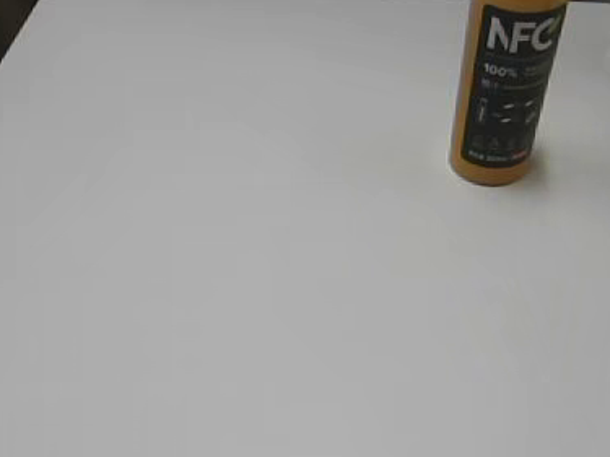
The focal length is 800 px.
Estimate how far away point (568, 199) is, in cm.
51.1
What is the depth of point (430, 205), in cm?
50.9
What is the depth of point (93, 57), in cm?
63.0
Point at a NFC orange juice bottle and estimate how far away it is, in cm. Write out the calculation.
Pixel: (516, 13)
Endpoints: (464, 60), (546, 80)
Size in the image = √((546 − 464)² + (80 − 60)²) = 84 px
Physical size ≈ 4.9 cm
Distance = focal length × physical size / size in the image = 800 × 4.9 / 84 = 46.7 cm
